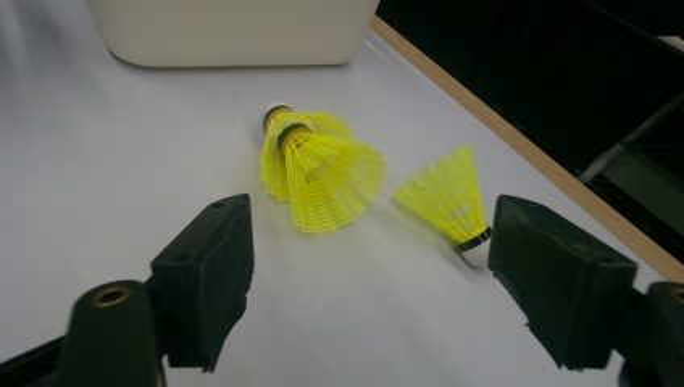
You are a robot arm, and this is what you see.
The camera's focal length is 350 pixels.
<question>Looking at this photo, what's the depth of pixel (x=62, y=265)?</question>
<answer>~163 millimeters</answer>
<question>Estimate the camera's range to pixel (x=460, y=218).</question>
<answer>~236 millimeters</answer>
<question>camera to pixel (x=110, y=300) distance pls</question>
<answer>~64 millimeters</answer>
